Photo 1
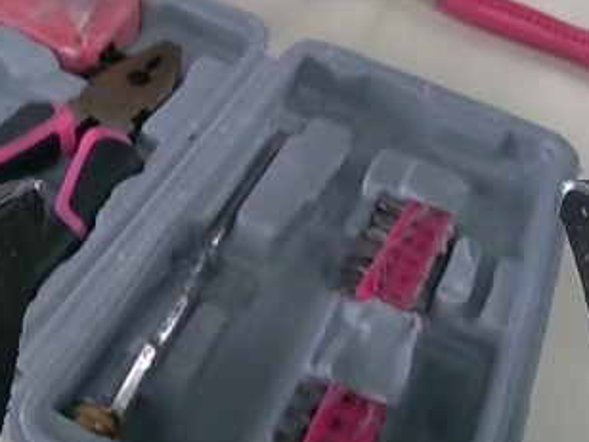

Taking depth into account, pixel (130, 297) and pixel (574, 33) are twenty-seven centimetres apart.
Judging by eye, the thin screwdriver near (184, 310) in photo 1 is twenty-two centimetres from the camera.
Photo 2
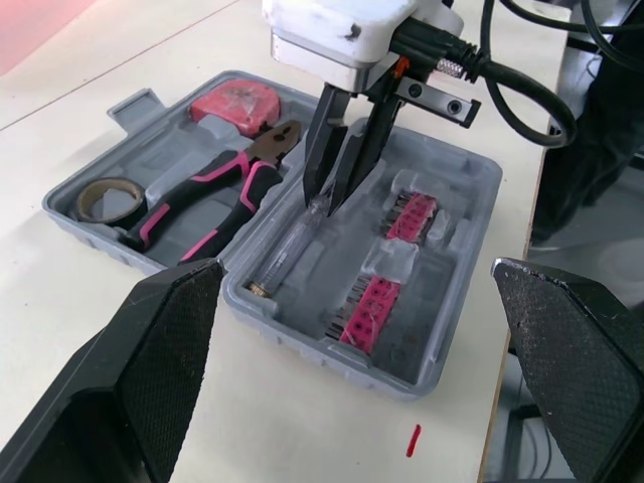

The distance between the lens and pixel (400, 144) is thirty-one centimetres.
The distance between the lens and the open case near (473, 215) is twenty-seven centimetres.
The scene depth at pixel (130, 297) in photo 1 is twenty-one centimetres.
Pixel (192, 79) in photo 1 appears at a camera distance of twenty-eight centimetres.
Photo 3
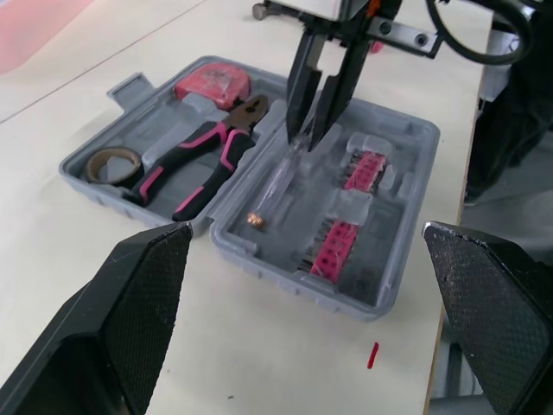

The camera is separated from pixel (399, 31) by eighteen centimetres.
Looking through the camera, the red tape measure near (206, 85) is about thirty-two centimetres away.
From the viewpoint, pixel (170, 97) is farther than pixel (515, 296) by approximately twenty-five centimetres.
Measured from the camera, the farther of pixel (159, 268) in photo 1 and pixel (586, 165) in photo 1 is pixel (586, 165) in photo 1.
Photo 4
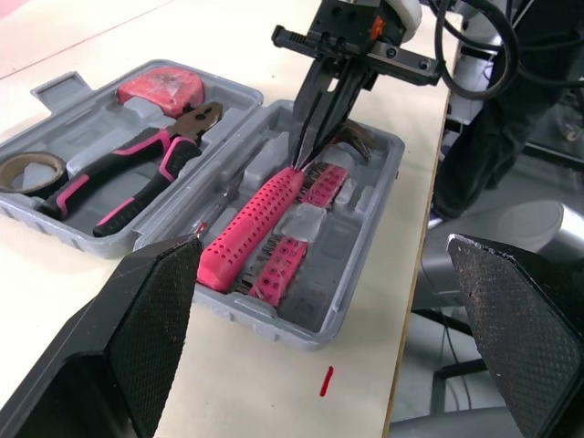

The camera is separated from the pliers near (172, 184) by twenty-three centimetres.
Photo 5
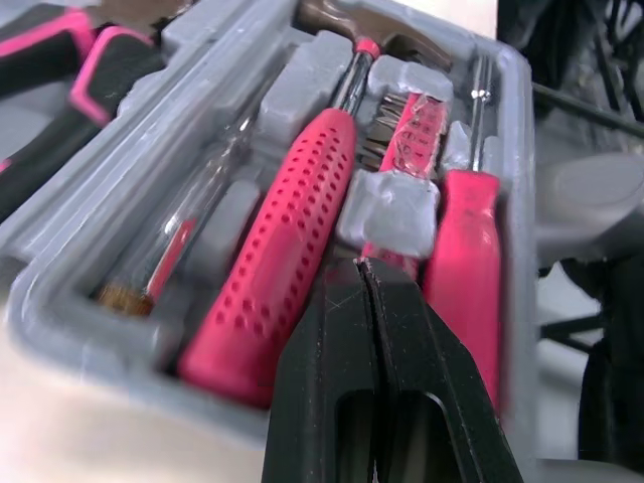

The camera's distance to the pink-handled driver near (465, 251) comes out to eleven centimetres.
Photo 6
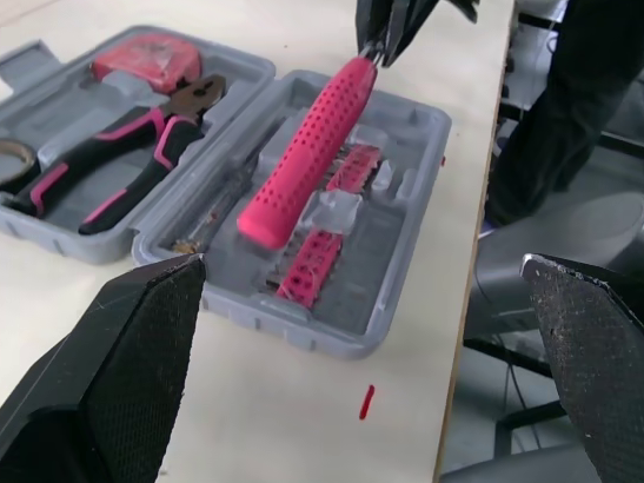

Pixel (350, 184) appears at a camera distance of twenty-five centimetres.
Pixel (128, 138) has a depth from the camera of twenty-six centimetres.
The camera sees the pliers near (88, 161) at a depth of twenty-four centimetres.
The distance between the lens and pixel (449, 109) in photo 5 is sixteen centimetres.
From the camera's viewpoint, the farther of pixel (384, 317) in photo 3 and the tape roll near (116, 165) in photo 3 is the tape roll near (116, 165) in photo 3.
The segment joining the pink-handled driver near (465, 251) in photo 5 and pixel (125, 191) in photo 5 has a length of nine centimetres.
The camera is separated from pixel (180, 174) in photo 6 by twenty-four centimetres.
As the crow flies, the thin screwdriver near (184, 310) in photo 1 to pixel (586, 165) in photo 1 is nineteen centimetres.
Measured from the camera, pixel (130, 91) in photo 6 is twenty-nine centimetres away.
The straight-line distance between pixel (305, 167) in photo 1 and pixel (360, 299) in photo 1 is six centimetres.
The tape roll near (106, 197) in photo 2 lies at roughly twenty-five centimetres from the camera.
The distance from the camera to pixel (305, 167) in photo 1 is twenty-six centimetres.
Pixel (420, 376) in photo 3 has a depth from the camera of nineteen centimetres.
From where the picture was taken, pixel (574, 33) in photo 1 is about thirty-seven centimetres away.
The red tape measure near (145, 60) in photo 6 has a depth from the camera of thirty-one centimetres.
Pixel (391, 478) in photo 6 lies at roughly eighteen centimetres from the camera.
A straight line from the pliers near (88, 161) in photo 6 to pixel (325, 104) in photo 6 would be thirteen centimetres long.
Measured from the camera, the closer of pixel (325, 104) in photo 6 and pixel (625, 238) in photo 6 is pixel (325, 104) in photo 6.
